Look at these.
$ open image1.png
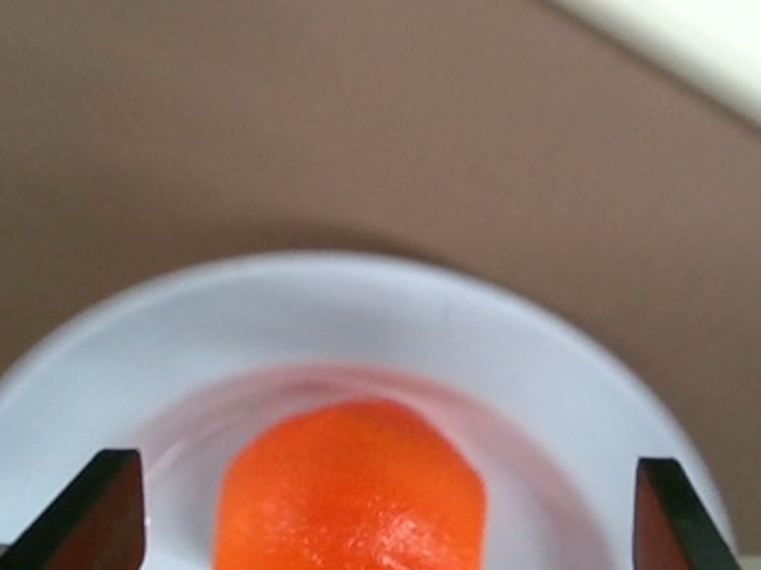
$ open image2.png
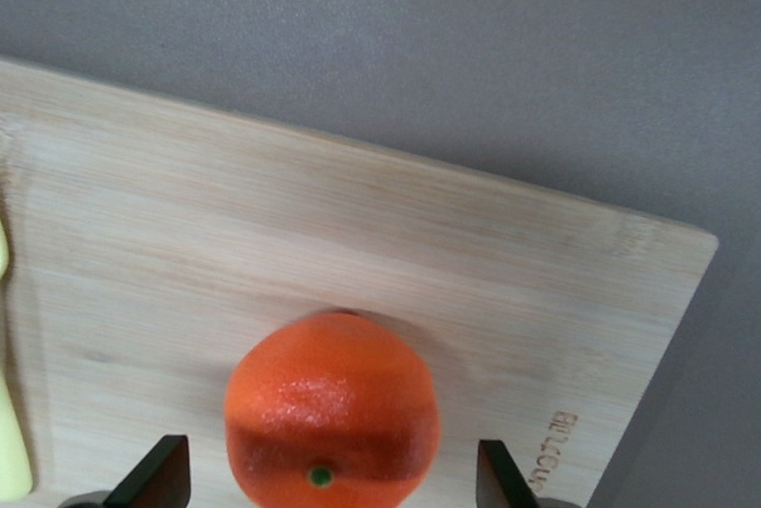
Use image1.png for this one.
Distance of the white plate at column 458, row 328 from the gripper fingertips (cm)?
Straight-line range from the fingertips to the white plate at column 458, row 328: 6.0 cm.

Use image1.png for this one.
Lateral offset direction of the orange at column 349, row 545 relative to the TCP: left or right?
Compared with the jaws, the orange at column 349, row 545 is off to the left.

